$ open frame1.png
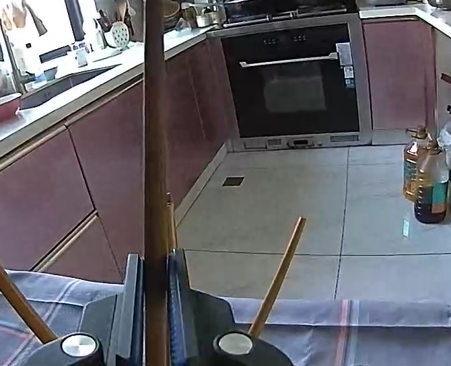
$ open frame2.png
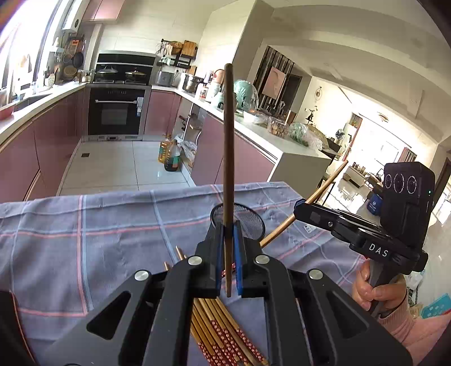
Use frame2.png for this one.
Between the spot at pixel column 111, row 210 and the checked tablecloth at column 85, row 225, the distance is 0.07 metres.
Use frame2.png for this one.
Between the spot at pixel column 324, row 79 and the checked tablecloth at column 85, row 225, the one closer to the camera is the checked tablecloth at column 85, row 225.
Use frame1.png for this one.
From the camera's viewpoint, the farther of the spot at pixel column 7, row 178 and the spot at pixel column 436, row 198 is the spot at pixel column 436, row 198.
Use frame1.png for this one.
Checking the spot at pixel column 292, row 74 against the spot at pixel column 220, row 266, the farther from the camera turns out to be the spot at pixel column 292, row 74.
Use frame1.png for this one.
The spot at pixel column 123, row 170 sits 1.49 metres from the camera.
